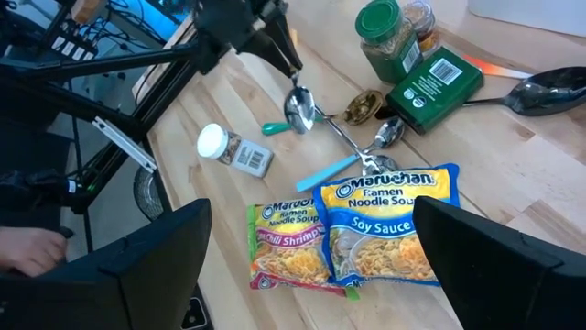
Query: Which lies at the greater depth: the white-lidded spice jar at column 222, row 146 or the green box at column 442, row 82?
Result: The white-lidded spice jar, by depth.
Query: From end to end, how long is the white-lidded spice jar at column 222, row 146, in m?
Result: Roughly 0.106 m.
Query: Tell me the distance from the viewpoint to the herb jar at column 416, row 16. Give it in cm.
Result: Looks like 32.1 cm.
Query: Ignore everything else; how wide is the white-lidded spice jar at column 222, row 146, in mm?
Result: The white-lidded spice jar at column 222, row 146: about 40 mm.
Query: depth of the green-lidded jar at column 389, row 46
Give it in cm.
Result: Close to 29.6 cm.
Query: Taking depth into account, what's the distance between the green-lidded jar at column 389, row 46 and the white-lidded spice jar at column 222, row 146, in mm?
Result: They're about 218 mm apart.
